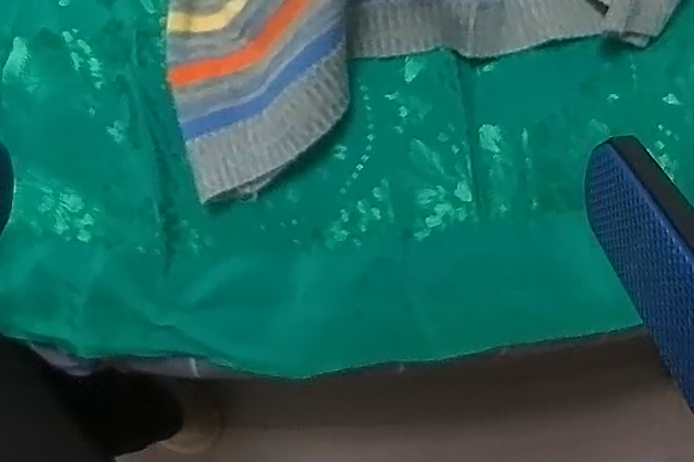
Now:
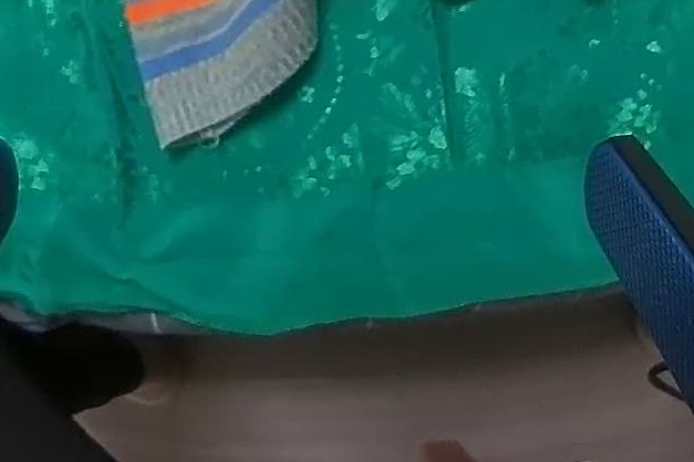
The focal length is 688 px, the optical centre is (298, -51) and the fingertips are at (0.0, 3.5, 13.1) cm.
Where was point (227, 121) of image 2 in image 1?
[265, 178]
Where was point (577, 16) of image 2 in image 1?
[596, 72]
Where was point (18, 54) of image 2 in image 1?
[65, 114]
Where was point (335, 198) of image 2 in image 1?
[367, 249]
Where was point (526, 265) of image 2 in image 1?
[552, 311]
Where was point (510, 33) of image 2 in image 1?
[533, 91]
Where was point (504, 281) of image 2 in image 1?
[530, 325]
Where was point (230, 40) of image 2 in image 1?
[267, 101]
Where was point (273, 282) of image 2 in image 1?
[309, 328]
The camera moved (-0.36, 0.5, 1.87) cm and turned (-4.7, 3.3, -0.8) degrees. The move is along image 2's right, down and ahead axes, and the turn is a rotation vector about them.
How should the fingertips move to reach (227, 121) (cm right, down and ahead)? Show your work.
Match in image 1: (265, 178)
Lens distortion: small
Without the rotation = (265, 178) rotated by (4.7, -3.3, 0.8) degrees = (224, 117)
Parallax in y = 117 - 121 = -4 px, too small to triangulate
Estimated depth ~ 28.4 cm
Right of the camera ~ -3.0 cm
Down from the camera ~ 7.3 cm
From the fingertips = (right, down, depth) - fingertips = (-3.0, 7.3, 28.4) - (0.0, 3.5, 13.1) = (-3.0, 3.8, 15.3) cm
If I closed now, would that point be between the fingertips? no
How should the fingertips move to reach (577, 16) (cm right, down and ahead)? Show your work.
Match in image 1: (596, 72)
Lens distortion: too large to triangulate
Estimated depth ~ 29.1 cm
Right of the camera ~ 12.5 cm
Down from the camera ~ 3.0 cm
From the fingertips = (right, down, depth) - fingertips = (12.5, 3.0, 29.1) - (0.0, 3.5, 13.1) = (12.5, -0.5, 16.0) cm
If I closed now, would that point be between the fingertips? no
